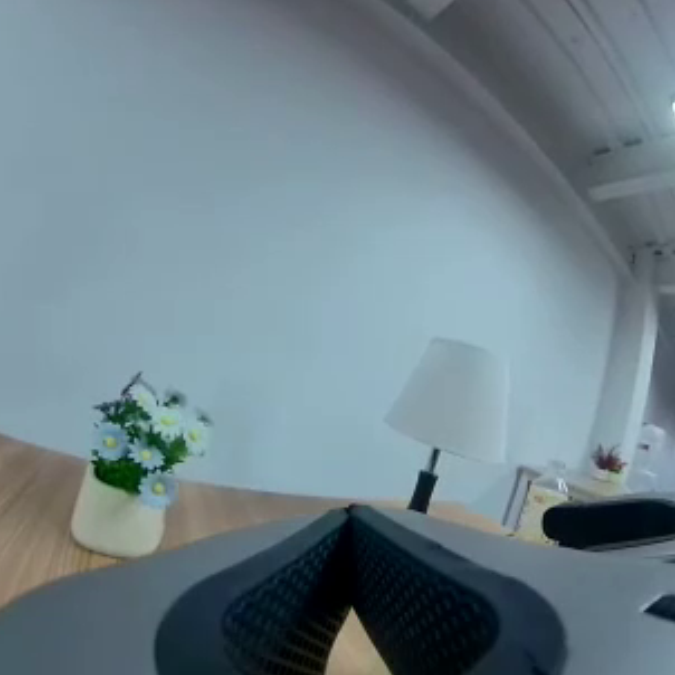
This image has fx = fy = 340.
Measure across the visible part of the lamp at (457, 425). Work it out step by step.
True size: about 15.5 cm
Edges: (387, 422), (505, 428)
Size in pixels = sqrt((505 - 387)^2 + (428 - 422)^2) = 118 px
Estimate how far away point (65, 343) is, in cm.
68.8
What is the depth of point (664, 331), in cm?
281.9
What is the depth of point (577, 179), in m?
1.551
